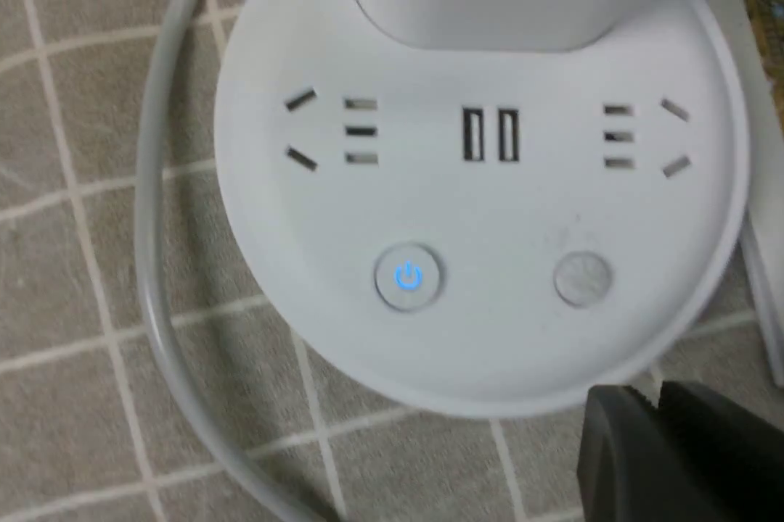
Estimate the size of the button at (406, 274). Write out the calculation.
Real size ≈ 1.6 cm
Endpoints: (405, 243), (409, 310)
Size in pixels = √((409 - 405)² + (310 - 243)²) = 67 px
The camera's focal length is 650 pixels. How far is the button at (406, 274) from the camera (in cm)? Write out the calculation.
Depth = focal length · real size / size in pixels = 650 · 1.6 / 67 = 15.5 cm
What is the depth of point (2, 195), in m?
0.176
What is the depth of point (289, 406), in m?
0.180
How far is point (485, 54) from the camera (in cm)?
15.8
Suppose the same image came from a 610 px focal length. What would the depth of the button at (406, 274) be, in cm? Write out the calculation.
Depth = focal length · real size / size in pixels = 610 · 1.6 / 67 = 14.6 cm
